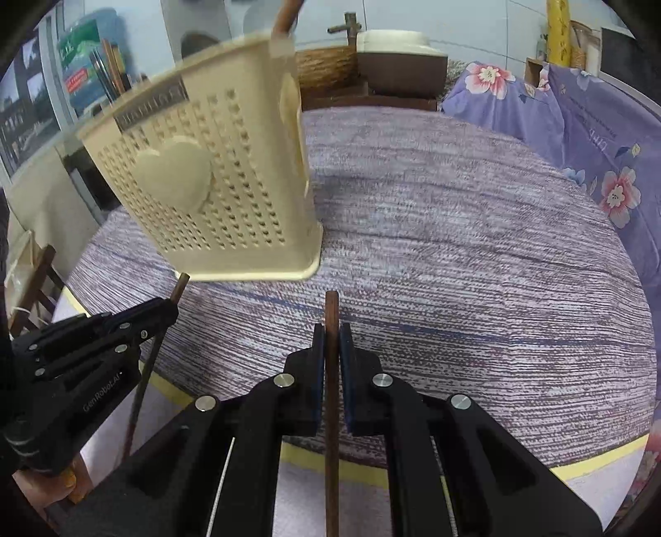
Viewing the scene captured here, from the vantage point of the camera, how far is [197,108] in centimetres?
8.5

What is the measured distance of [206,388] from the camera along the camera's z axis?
0.445 feet

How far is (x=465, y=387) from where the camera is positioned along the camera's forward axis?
4.62 inches

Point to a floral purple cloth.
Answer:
(579, 137)

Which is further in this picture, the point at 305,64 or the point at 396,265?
the point at 305,64

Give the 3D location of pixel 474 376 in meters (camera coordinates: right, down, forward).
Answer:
(0.083, 0.064, 0.120)

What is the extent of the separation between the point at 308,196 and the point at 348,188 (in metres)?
0.097

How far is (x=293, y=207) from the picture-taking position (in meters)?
0.139

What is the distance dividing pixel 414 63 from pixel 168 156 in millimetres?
584

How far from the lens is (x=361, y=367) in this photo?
3.24 inches

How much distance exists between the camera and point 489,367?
0.398 feet

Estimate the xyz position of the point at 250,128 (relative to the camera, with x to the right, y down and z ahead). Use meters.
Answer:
(-0.036, -0.061, 0.096)

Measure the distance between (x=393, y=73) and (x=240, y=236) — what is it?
1.863 ft

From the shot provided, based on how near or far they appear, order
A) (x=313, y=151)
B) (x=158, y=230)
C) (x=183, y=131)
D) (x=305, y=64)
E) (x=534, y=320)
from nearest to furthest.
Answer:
(x=183, y=131)
(x=534, y=320)
(x=158, y=230)
(x=313, y=151)
(x=305, y=64)

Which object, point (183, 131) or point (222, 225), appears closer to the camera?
point (183, 131)

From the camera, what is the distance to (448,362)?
130mm

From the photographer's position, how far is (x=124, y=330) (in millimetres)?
101

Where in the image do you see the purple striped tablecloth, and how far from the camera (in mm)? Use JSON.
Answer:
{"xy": [475, 268], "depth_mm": 167}

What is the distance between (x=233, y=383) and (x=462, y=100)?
70.1cm
